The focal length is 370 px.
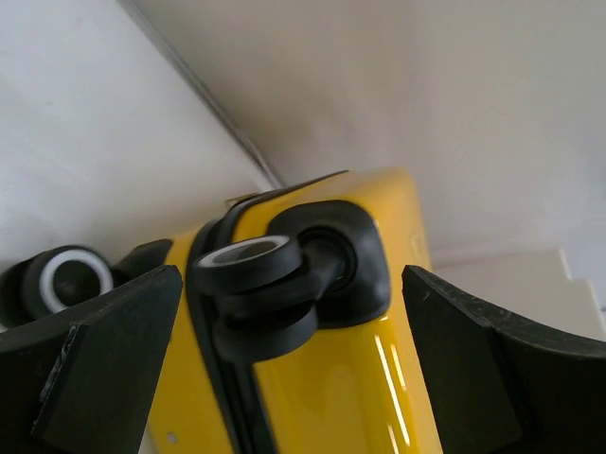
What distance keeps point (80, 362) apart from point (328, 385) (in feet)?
0.584

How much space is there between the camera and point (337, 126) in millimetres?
567

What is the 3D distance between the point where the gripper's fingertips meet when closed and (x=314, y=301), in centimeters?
4.4

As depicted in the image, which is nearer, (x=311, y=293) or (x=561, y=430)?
(x=561, y=430)

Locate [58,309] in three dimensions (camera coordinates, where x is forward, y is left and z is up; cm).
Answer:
(22.2, 15.0, -4.7)

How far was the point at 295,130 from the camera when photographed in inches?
22.81

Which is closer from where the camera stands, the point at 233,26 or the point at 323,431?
the point at 323,431

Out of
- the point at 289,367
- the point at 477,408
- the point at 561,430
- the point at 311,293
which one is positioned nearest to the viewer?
the point at 561,430

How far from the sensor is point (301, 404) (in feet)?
0.803

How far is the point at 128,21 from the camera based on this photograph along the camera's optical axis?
0.385 m

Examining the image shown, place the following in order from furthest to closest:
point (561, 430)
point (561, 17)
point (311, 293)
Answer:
point (561, 17) > point (311, 293) > point (561, 430)

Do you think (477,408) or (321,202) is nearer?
(477,408)

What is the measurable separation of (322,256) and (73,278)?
0.533ft

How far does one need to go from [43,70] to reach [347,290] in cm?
29.1

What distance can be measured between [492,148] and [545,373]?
0.610m

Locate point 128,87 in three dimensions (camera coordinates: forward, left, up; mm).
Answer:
(368, 178, 145)

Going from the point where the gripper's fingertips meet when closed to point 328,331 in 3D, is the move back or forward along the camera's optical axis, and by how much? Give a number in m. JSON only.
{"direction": "forward", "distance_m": 0.077}

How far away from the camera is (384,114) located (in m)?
0.541

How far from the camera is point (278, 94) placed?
0.518 m

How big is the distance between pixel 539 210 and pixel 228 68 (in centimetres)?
65.1

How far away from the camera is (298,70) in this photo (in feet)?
1.576

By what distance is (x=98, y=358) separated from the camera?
0.091 meters

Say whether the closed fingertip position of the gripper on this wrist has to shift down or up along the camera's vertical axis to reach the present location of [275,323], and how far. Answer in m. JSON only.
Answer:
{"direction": "down", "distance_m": 0.026}

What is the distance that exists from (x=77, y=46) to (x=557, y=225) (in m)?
0.889

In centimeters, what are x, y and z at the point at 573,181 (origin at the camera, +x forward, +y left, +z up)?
(65.4, -47.7, 9.1)

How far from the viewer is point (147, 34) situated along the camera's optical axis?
408mm

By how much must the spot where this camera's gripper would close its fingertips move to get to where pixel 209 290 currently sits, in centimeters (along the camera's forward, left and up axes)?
(1.9, 3.8, -1.0)
